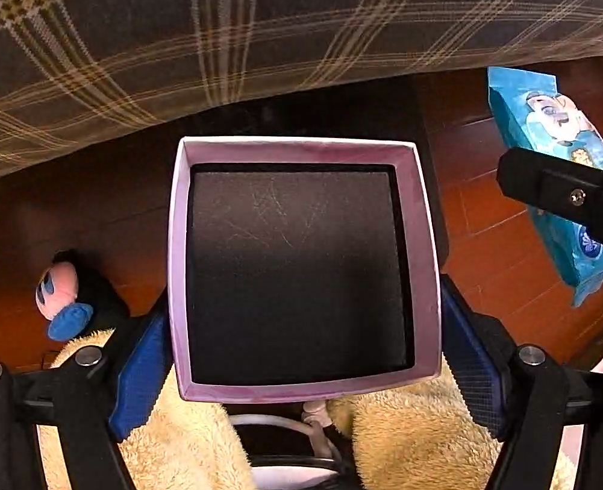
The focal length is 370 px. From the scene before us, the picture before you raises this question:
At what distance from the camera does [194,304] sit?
0.10 m

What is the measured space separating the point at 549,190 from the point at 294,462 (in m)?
0.39

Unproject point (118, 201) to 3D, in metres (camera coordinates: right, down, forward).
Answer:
(-0.254, -0.053, 0.467)

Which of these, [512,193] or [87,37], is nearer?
[87,37]

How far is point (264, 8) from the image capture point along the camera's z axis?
0.232 ft

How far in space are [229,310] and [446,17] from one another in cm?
10.9

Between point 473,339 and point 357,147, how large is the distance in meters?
0.07

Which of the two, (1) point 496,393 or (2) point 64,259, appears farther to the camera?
(2) point 64,259

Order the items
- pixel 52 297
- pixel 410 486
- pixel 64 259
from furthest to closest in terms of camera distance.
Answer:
pixel 64 259 > pixel 52 297 > pixel 410 486

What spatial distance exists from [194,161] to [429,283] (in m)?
0.08

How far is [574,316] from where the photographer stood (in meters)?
0.69

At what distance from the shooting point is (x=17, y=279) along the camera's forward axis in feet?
1.47

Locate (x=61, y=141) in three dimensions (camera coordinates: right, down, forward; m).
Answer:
(-0.100, -0.038, 0.126)

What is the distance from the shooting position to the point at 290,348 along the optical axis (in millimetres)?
107

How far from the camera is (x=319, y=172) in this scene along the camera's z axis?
4.57 inches

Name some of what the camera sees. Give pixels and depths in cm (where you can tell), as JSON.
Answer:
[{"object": "plaid sheet", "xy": [250, 7], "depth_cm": 6.9}, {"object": "packet", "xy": [552, 133]}, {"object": "small plush toy", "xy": [67, 296], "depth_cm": 38.8}, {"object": "pink-rimmed square box", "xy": [302, 272], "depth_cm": 11.1}]

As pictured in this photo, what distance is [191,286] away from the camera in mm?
105

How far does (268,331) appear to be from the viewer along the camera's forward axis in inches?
4.20
